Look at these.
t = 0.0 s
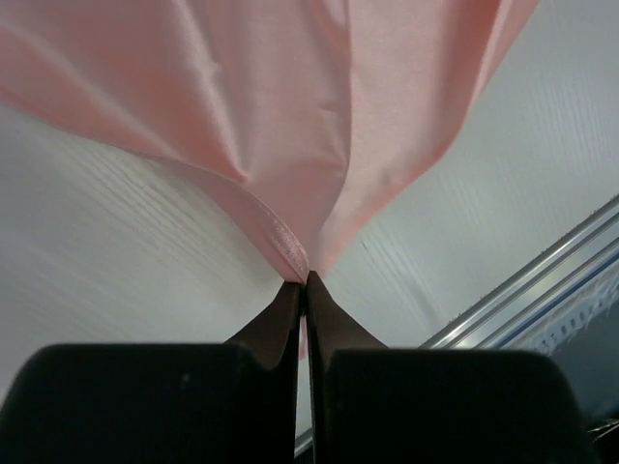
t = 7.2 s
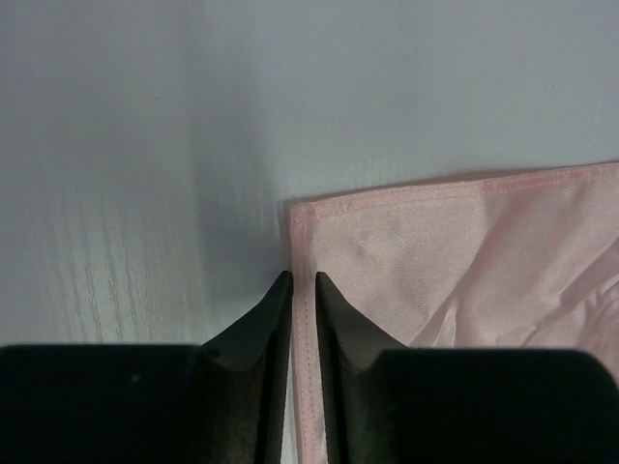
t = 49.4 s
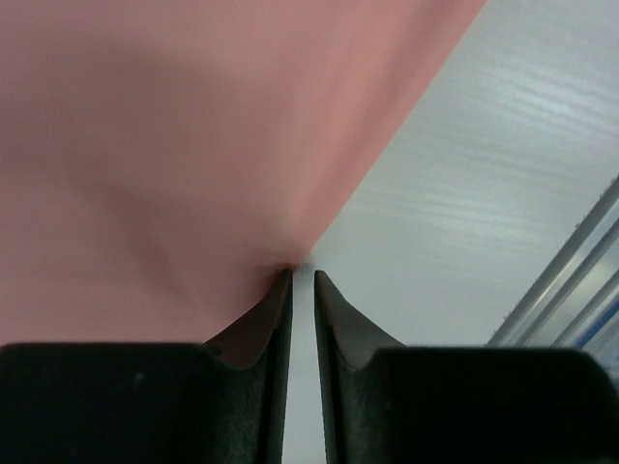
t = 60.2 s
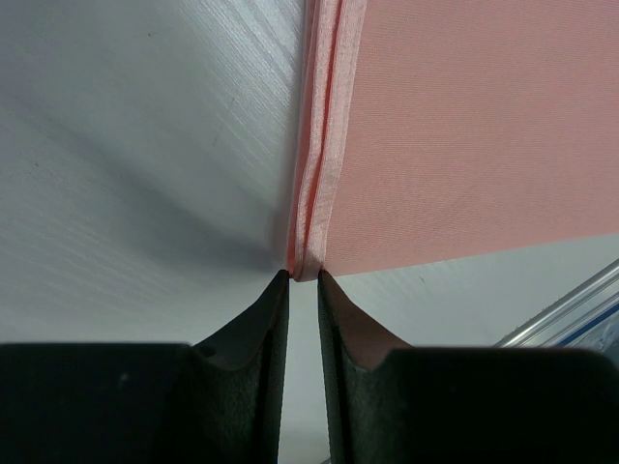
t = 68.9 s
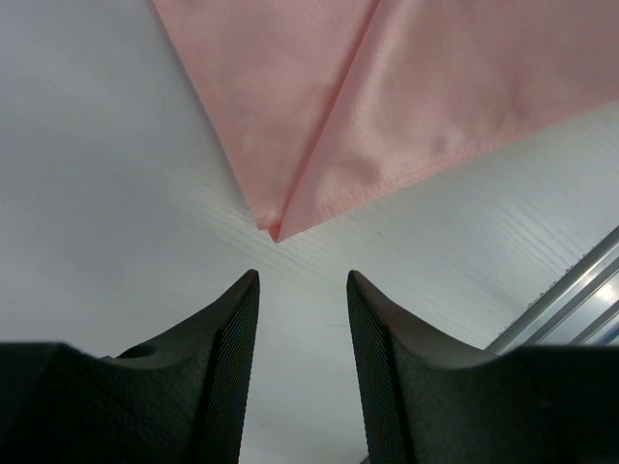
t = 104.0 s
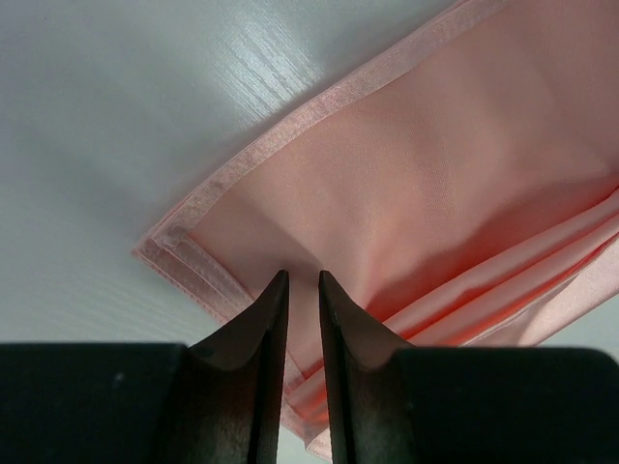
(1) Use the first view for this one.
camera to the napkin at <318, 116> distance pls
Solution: About 180 mm.
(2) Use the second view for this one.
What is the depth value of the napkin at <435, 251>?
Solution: About 169 mm.
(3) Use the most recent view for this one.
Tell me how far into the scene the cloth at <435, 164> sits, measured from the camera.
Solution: About 144 mm.
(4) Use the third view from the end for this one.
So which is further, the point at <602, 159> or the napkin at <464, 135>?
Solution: The point at <602, 159>.
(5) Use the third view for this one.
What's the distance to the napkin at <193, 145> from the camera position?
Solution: About 115 mm.
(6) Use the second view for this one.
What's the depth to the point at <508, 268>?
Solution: About 183 mm.
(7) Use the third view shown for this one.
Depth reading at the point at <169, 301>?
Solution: About 145 mm.
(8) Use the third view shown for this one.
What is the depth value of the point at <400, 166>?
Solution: About 138 mm.
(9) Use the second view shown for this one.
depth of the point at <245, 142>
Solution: About 135 mm.
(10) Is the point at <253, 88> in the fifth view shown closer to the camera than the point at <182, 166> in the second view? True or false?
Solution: False.
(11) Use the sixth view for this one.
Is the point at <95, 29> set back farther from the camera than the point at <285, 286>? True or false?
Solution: False.
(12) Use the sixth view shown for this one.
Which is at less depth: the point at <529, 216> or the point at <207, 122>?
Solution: The point at <207, 122>.
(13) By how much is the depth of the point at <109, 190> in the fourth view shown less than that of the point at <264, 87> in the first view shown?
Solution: 51 mm.
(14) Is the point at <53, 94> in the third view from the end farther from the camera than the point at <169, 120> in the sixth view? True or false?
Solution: False.
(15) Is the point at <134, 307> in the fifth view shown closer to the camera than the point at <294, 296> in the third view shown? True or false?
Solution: False.
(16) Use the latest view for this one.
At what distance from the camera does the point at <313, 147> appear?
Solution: About 129 mm.
